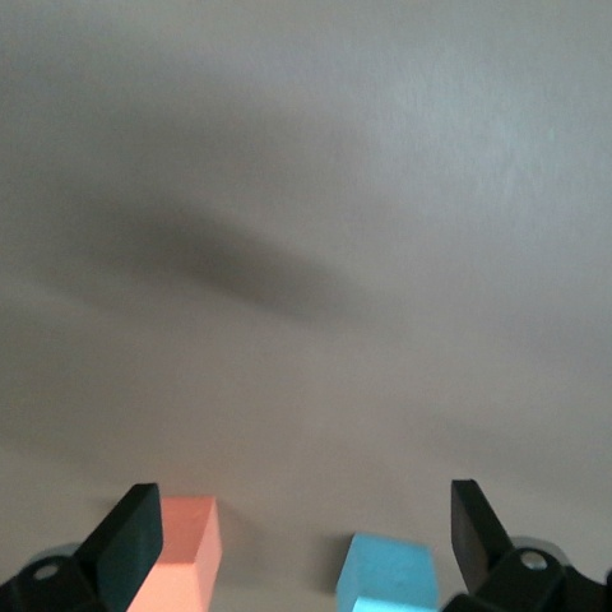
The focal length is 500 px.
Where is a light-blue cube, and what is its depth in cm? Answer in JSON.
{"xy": [389, 574], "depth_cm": 35.1}
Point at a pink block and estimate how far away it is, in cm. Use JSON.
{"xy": [179, 585], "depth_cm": 31.3}
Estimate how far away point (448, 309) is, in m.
0.313
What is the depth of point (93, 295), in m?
0.307
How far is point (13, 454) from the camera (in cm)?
34.9
